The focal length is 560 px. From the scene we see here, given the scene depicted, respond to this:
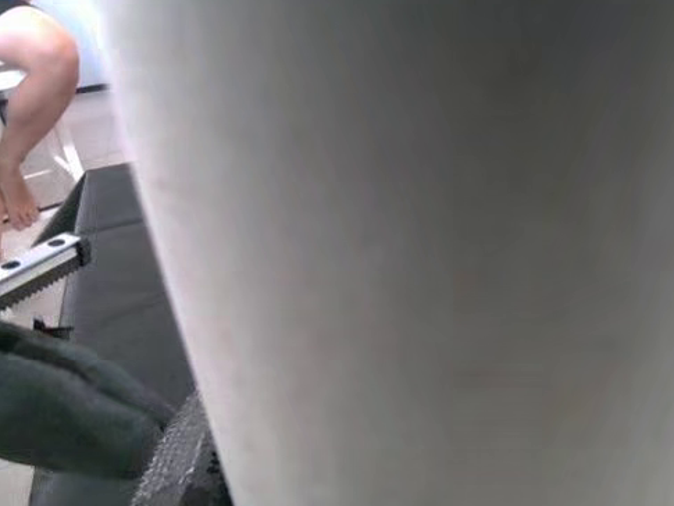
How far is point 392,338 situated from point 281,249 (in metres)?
0.012

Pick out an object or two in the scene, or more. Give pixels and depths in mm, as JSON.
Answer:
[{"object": "leg", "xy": [449, 220], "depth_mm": 43}]

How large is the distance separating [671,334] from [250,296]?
3.7cm

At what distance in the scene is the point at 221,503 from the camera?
2.46 inches

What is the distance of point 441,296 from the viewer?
0.046 m

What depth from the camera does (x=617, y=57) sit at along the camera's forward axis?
1.46 inches

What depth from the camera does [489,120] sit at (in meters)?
0.039

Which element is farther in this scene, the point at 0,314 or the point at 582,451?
the point at 0,314

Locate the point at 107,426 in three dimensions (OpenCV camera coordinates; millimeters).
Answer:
(-67, 51, 170)

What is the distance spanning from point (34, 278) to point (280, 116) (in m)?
0.206

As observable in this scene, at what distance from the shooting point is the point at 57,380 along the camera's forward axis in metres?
0.172

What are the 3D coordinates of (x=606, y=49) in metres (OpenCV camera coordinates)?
(0.018, -0.014, 0.037)

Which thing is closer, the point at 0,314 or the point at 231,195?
the point at 231,195

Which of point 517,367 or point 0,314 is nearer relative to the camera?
point 517,367

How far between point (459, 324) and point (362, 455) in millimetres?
17

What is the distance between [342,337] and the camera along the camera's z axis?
4.9cm

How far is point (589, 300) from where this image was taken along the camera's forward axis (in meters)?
0.045

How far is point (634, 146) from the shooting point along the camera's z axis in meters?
0.040
